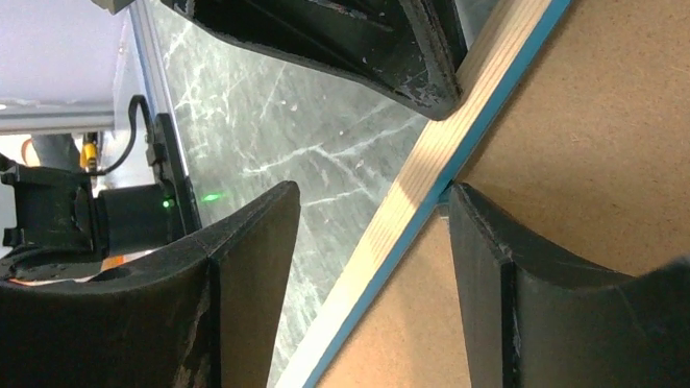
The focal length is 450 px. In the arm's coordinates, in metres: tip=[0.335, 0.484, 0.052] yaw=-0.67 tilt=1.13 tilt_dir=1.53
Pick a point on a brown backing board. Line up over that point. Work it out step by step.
Brown backing board: pixel (650, 152)
Spot straight below the gripper: (413, 187)
Error right in the picture ~ 0.074 m
Error up in the picture ~ 0.016 m
Picture right, in the arm's axes = (cos(yaw), sin(yaw)) = (cos(-0.67), sin(-0.67)) = (0.784, -0.621)
Picture up, in the arm's axes = (-sin(yaw), cos(yaw)) = (0.621, 0.784)
Move = error right * picture right + error up * picture up = 0.074 * (0.784, -0.621) + 0.016 * (0.621, 0.784) = (0.068, -0.033) m
Goal = tip + move = (0.335, 0.484) + (0.068, -0.033) = (0.403, 0.451) m
Length of the move = sqrt(0.068**2 + (-0.033)**2) = 0.076 m
Lined up already (within 0.02 m)? 0.076 >= 0.02, so no
